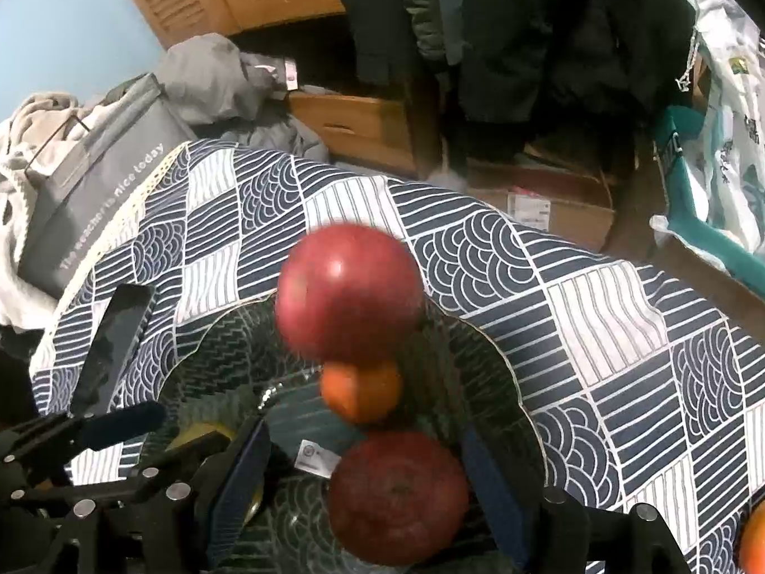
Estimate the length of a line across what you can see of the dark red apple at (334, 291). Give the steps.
Real size: about 6.6 cm
Edge pixels: (278, 286), (422, 301)
Apparent size = sqrt((422 - 278)^2 + (301 - 286)^2) = 145 px
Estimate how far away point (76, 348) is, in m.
0.305
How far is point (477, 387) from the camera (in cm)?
19.3
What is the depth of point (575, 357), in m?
0.181
